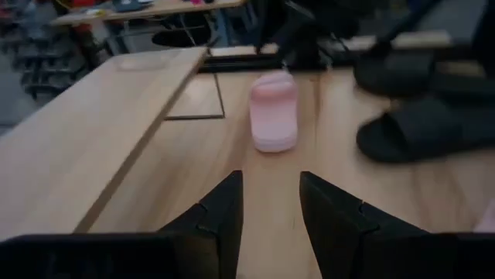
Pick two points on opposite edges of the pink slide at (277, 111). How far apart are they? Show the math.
Actual span ≈ 8.8 cm
Edge pixels: (250, 111), (296, 111)
Span in the image = 296 - 250 = 46 px
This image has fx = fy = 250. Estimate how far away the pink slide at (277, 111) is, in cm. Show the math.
Depth = focal length · actual span / span in the image = 250 · 8.8 / 46 = 47.8 cm
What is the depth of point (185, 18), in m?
2.333
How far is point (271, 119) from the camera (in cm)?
45.4
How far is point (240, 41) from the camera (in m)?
2.245
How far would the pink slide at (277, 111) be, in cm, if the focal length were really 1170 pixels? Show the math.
Depth = focal length · actual span / span in the image = 1170 · 8.8 / 46 = 223.8 cm
